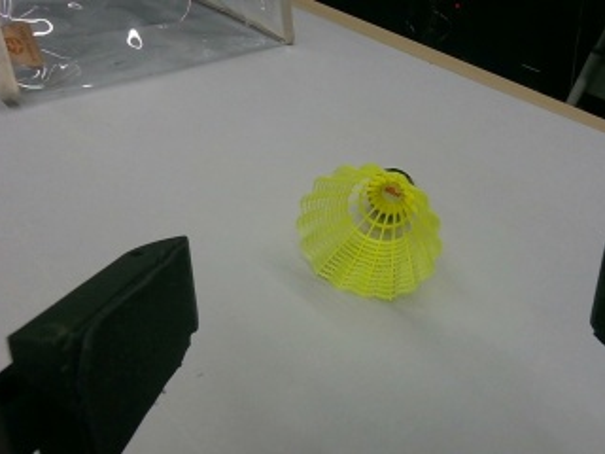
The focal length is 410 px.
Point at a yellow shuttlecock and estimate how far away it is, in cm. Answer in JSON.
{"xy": [369, 224], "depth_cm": 22.3}
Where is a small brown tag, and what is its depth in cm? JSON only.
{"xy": [17, 33], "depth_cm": 28.1}
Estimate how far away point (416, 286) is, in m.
0.18
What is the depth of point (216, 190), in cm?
23.8
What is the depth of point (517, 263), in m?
0.23
